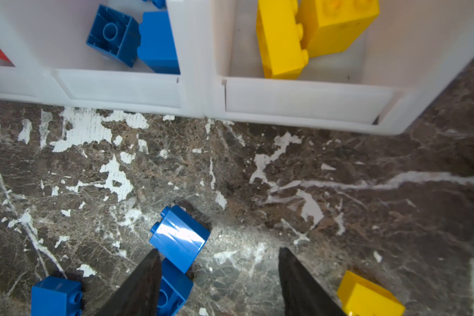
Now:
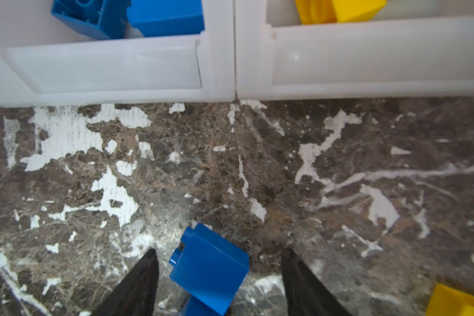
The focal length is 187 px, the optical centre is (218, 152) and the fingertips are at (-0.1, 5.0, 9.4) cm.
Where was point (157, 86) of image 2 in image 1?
[152, 103]
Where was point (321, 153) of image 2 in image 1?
[270, 162]
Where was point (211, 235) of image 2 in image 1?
[184, 215]
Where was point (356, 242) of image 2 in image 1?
[291, 232]
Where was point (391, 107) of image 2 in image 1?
[324, 134]
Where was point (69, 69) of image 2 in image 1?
[95, 86]
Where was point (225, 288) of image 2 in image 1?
[189, 254]
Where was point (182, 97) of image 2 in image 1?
[169, 112]
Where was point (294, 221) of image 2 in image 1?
[246, 211]
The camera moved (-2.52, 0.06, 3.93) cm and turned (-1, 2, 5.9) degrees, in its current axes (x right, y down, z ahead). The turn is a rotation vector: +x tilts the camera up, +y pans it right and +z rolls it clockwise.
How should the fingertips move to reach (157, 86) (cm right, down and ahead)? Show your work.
Same point in image 1: (152, 103)
Lens distortion: small, but non-square pixels can throw off triangulation
Depth by eye: about 8.9 cm
Right of the camera: about -2.9 cm
Down from the camera: about -2.9 cm
Offset = (right, down, depth) - fingertips = (-2.9, -2.9, 8.9) - (-0.1, 5.0, 9.4) = (-2.8, -7.9, -0.5) cm
Between the fingers? no
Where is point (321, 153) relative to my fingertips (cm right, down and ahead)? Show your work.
Same point in image 1: (270, 162)
Lens distortion: small
Corrected for the turn = (270, 162) rotated by (1, -2, -5.9) degrees = (264, 154)
Disparity in x = 264 - 321 = -57 px
Pixels from centre = 264 - 218 = 46 px
Depth = (focal length * move right - pixels from centre * move ahead) / disparity = (187 * (-2.52) - 46 * 3.93) / (-57) = (-471.24 - 180.78) / (-57) = -652.02 / (-57) = 11.4 cm
Right of the camera = (x - centre x) * depth / focal length = (321 - 218) * 11.4 / 187 = 6.3 cm
Down from the camera = (y - centre y) * depth / focal length = (153 - 152) * 11.4 / 187 = 0.1 cm
Offset = (right, down, depth) - fingertips = (6.3, 0.1, 11.4) - (-0.1, 5.0, 9.4) = (6.4, -4.9, 2.0) cm
Between the fingers? no
